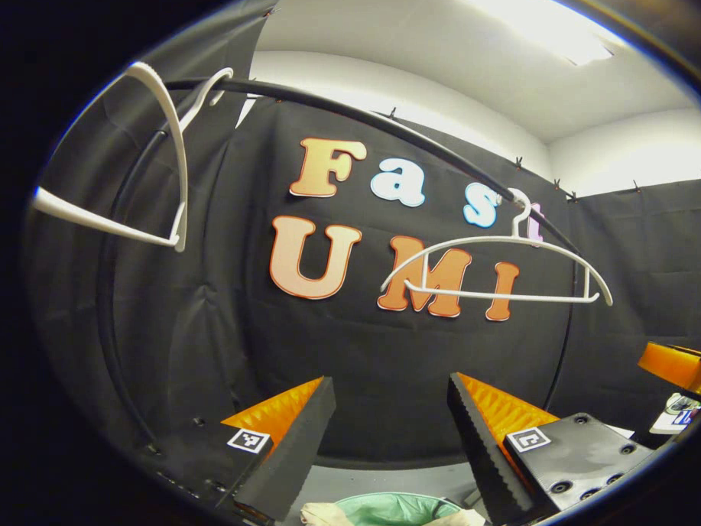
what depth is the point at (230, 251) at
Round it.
0.85 meters

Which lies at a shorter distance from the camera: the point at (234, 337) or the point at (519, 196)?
the point at (519, 196)

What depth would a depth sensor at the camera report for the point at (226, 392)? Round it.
0.76 meters

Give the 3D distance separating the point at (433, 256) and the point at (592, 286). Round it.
0.81 meters

